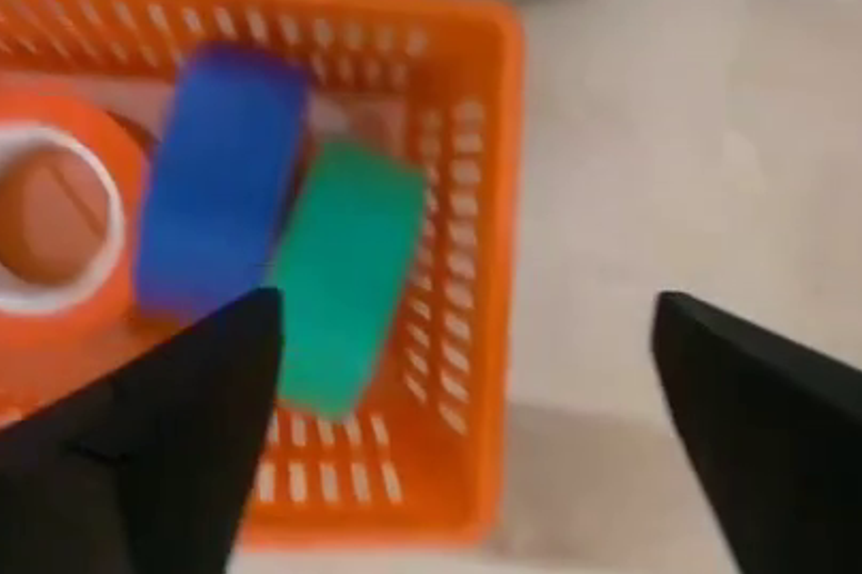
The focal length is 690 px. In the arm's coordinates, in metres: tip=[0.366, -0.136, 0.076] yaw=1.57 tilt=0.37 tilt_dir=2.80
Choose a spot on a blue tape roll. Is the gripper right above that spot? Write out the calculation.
Blue tape roll: at (220, 173)
Spot straight below the gripper: (413, 274)
Gap right in the picture ≈ -0.043 m
Gap up in the picture ≈ 0.024 m
Picture right, in the arm's axes = (cos(yaw), sin(yaw)) = (cos(1.57), sin(1.57)) = (0.001, 1.000)
Picture up, in the arm's axes = (-sin(yaw), cos(yaw)) = (-1.000, 0.001)
Move = gap right * picture right + gap up * picture up = -0.043 * (0.001, 1.000) + 0.024 * (-1.000, 0.001) = (-0.024, -0.043) m
Target = tip + move = (0.366, -0.136) + (-0.024, -0.043) = (0.342, -0.179) m
Distance to move = sqrt((-0.024)^2 + (-0.043)^2) = 0.049 m
Lined up (within 0.02 m)? 0.049 >= 0.02, so no
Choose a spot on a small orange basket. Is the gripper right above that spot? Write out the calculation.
Small orange basket: at (466, 188)
Spot straight below the gripper: (413, 274)
Gap right in the picture ≈ 0.009 m
Gap up in the picture ≈ 0.022 m
Picture right, in the arm's axes = (cos(yaw), sin(yaw)) = (cos(1.57), sin(1.57)) = (0.001, 1.000)
Picture up, in the arm's axes = (-sin(yaw), cos(yaw)) = (-1.000, 0.001)
Move = gap right * picture right + gap up * picture up = 0.009 * (0.001, 1.000) + 0.022 * (-1.000, 0.001) = (-0.022, 0.009) m
Target = tip + move = (0.366, -0.136) + (-0.022, 0.009) = (0.344, -0.127) m
Distance to move = sqrt((-0.022)^2 + 0.009^2) = 0.024 m
Lined up (within 0.02 m)? 0.024 >= 0.02, so no
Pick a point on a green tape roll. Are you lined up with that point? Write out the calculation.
Green tape roll: at (350, 269)
Spot straight below the gripper: (413, 274)
Gap right in the picture ≈ -0.019 m
Gap up in the picture ≈ 0.006 m
Picture right, in the arm's axes = (cos(yaw), sin(yaw)) = (cos(1.57), sin(1.57)) = (0.001, 1.000)
Picture up, in the arm's axes = (-sin(yaw), cos(yaw)) = (-1.000, 0.001)
Move = gap right * picture right + gap up * picture up = -0.019 * (0.001, 1.000) + 0.006 * (-1.000, 0.001) = (-0.006, -0.019) m
Target = tip + move = (0.366, -0.136) + (-0.006, -0.019) = (0.360, -0.155) m
Distance to move = sqrt((-0.006)^2 + (-0.019)^2) = 0.01992 m
Lined up (within 0.02 m)? 0.01992 < 0.02, so yes
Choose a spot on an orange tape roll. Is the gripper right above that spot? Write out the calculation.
Orange tape roll: at (20, 218)
Spot straight below the gripper: (413, 274)
Gap right in the picture ≈ -0.103 m
Gap up in the picture ≈ 0.015 m
Picture right, in the arm's axes = (cos(yaw), sin(yaw)) = (cos(1.57), sin(1.57)) = (0.001, 1.000)
Picture up, in the arm's axes = (-sin(yaw), cos(yaw)) = (-1.000, 0.001)
Move = gap right * picture right + gap up * picture up = -0.103 * (0.001, 1.000) + 0.015 * (-1.000, 0.001) = (-0.015, -0.103) m
Target = tip + move = (0.366, -0.136) + (-0.015, -0.103) = (0.351, -0.239) m
Distance to move = sqrt((-0.015)^2 + (-0.103)^2) = 0.104 m
Lined up (within 0.02 m)? 0.104 >= 0.02, so no
